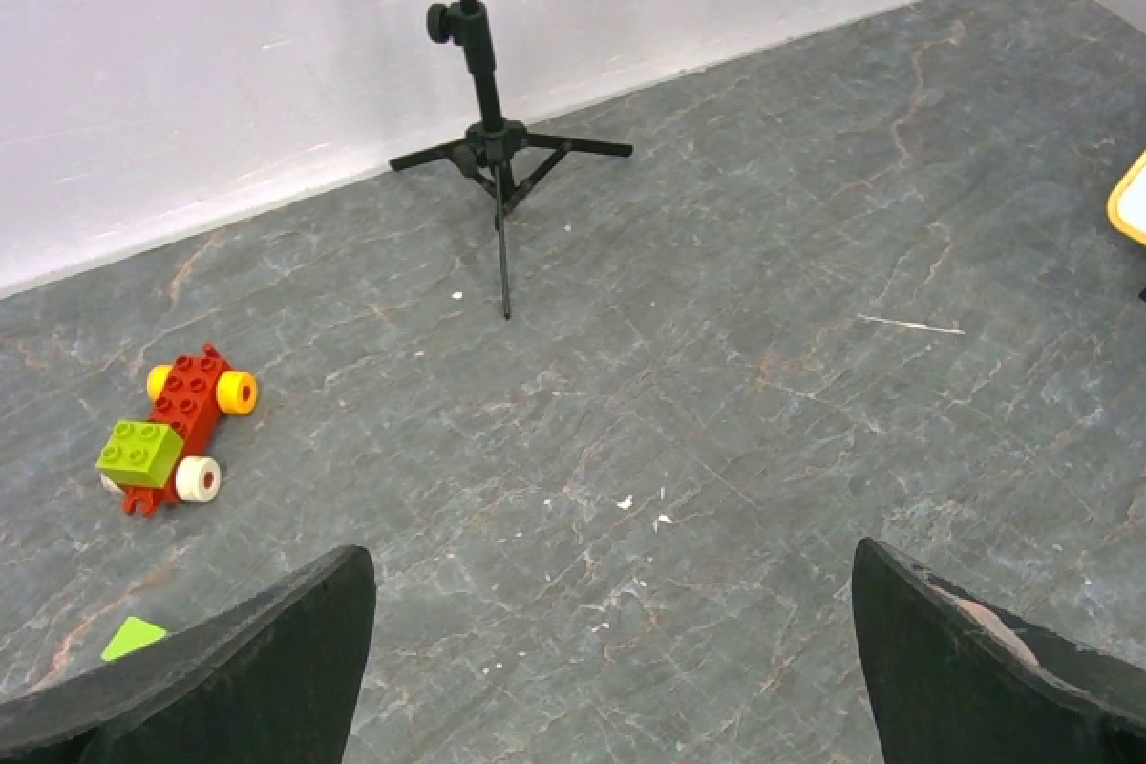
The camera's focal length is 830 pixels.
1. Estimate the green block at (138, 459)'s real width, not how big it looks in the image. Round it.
I'd estimate 4 centimeters.
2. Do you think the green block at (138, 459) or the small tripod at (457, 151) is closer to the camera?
The green block is nearer.
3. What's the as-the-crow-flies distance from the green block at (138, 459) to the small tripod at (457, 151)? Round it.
About 28 centimeters apart.
